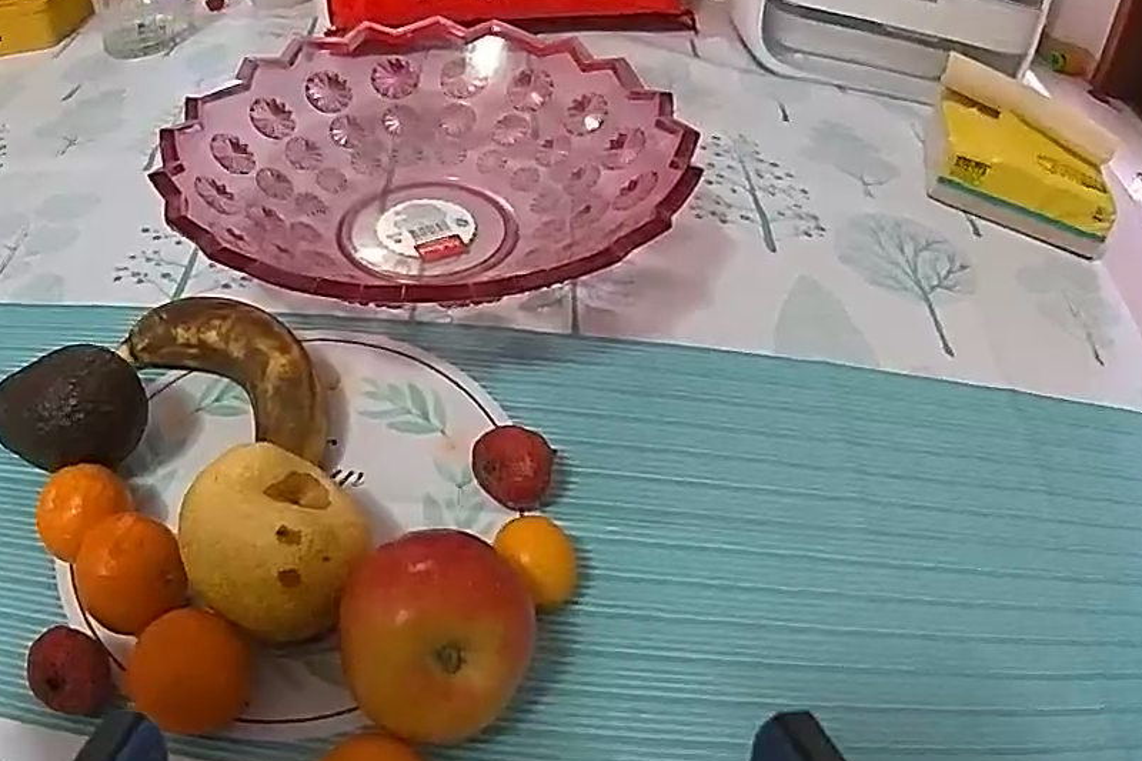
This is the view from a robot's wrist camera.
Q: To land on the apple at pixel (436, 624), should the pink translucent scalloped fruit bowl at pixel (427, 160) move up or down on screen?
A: Down
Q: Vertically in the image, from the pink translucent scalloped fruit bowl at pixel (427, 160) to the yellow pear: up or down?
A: Down
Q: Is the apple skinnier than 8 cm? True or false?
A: True
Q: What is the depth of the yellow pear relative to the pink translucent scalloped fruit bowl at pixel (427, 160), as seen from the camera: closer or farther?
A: Closer
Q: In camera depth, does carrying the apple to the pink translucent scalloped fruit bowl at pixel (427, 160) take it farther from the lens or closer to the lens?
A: Farther
